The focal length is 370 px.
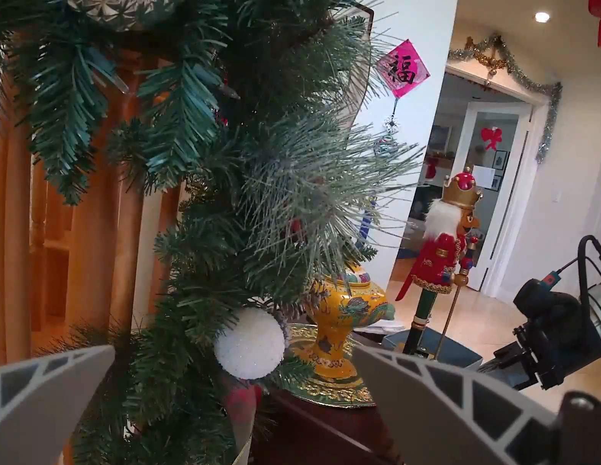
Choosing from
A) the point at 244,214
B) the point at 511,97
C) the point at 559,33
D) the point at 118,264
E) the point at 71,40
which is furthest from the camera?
the point at 511,97

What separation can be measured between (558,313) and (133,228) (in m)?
0.457

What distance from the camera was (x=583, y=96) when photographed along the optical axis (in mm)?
3204

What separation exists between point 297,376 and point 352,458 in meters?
0.178

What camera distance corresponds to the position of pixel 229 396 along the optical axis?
1.342 ft

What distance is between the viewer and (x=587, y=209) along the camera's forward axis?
10.221ft

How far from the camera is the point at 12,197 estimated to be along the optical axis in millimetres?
283

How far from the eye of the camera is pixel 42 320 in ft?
1.115

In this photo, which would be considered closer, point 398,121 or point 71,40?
point 71,40

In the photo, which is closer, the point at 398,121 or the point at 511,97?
the point at 398,121

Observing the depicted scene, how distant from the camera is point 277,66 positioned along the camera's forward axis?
0.249m

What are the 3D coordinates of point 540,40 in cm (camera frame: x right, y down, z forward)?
(205.7, -160.9, 303.2)

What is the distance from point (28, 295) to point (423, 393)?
0.369 metres

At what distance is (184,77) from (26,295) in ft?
0.865

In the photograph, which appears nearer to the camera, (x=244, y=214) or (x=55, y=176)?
(x=55, y=176)

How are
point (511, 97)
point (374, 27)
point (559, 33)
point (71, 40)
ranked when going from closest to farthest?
point (71, 40), point (374, 27), point (559, 33), point (511, 97)

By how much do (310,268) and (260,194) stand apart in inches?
2.54

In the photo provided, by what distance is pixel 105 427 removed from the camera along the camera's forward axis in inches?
11.94

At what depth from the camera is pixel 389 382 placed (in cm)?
9.3

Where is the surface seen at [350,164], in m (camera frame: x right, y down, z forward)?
(0.037, -0.048, 0.274)

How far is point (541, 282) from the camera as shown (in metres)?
0.422

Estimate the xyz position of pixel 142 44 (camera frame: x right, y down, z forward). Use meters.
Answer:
(-0.099, -0.124, 0.223)

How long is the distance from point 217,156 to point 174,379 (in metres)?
0.181
